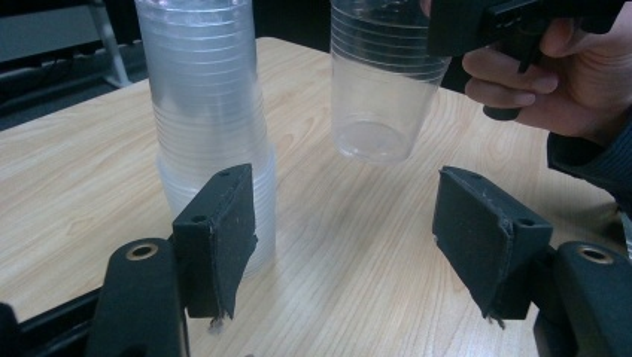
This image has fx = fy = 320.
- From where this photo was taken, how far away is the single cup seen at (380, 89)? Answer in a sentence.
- Its depth is about 153 millimeters.
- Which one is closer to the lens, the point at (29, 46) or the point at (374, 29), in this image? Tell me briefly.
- the point at (374, 29)
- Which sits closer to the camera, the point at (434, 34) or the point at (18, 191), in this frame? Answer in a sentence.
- The point at (434, 34) is in front.
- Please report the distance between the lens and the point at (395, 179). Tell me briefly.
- Looks like 341 millimeters.
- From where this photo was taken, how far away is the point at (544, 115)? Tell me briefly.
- About 221 millimeters.
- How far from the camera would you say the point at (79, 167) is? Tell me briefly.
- 317 millimeters.
